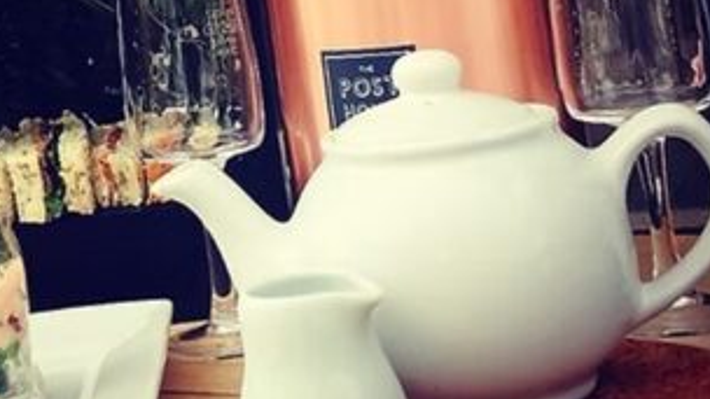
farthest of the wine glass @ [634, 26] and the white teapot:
The wine glass.
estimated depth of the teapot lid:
89 cm.
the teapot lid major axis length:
9 cm.
